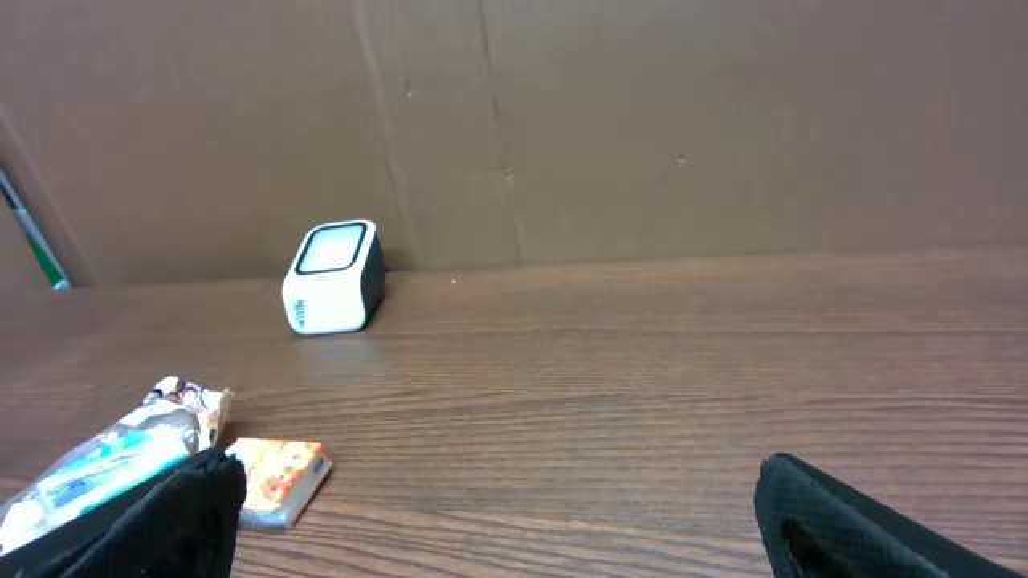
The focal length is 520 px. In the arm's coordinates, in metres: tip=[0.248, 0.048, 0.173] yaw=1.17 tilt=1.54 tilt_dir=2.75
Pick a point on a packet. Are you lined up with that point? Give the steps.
Packet: pixel (34, 512)
Spot straight below the gripper: below the picture
Error right in the picture ≈ -0.308 m
Error up in the picture ≈ 0.146 m
Picture right, in the arm's axes = (cos(yaw), sin(yaw)) = (cos(1.17), sin(1.17)) = (0.390, 0.921)
Picture up, in the arm's axes = (-sin(yaw), cos(yaw)) = (-0.921, 0.390)
Move = error right · picture right + error up · picture up = -0.308 · (0.390, 0.921) + 0.146 · (-0.921, 0.390) = (-0.255, -0.227) m
Goal = tip + move = (0.248, 0.048) + (-0.255, -0.227) = (-0.007, -0.179) m
Length of the move = √((-0.255)² + (-0.227)²) = 0.341 m
Lined up (within 0.02 m)? 0.341 ≥ 0.02, so no
